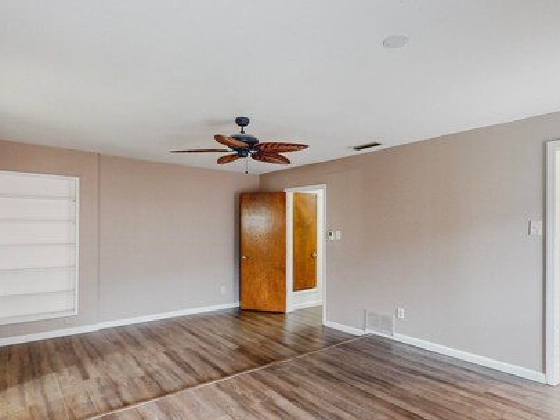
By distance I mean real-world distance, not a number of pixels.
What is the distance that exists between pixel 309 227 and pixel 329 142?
2780 mm

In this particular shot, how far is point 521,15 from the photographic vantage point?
1.68 m

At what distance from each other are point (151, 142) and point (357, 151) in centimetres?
253

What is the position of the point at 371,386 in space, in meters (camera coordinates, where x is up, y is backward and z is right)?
(-1.57, -3.04, 0.82)

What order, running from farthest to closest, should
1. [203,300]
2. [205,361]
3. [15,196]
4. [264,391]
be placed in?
[203,300], [15,196], [205,361], [264,391]

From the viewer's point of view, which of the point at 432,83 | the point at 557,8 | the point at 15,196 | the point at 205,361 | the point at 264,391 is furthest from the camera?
the point at 15,196

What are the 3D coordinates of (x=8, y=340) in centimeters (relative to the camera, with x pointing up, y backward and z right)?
(-158, -477, -317)

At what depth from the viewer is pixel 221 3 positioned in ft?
5.88

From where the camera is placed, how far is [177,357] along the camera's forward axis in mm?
4070

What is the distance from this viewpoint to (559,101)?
106 inches

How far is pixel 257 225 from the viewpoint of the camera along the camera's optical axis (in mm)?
6290

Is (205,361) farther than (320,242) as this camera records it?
No

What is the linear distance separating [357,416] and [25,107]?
3.76 m

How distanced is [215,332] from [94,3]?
13.4ft

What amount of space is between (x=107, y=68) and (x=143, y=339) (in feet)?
11.2

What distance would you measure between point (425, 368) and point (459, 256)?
1.21 m

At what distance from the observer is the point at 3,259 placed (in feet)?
15.9

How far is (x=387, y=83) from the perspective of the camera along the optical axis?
2.57 metres

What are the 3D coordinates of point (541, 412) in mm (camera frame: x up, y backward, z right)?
(-1546, -2400, 1992)

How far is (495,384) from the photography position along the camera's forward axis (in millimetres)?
2891

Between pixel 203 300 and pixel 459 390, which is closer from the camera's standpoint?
pixel 459 390

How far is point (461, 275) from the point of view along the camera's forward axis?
11.7 ft

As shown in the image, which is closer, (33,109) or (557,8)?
(557,8)
